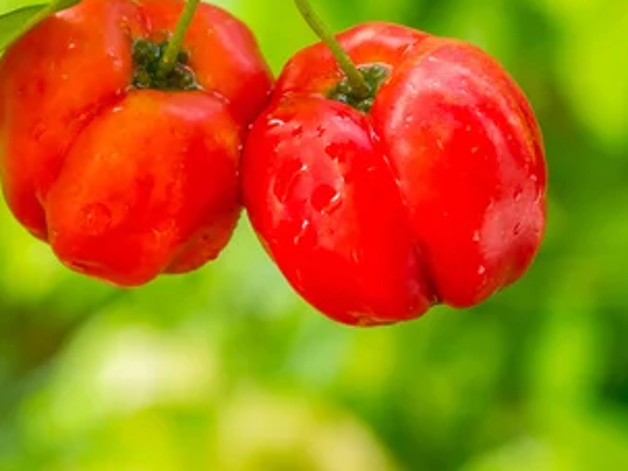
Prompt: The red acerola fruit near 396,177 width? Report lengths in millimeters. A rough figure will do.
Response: 21

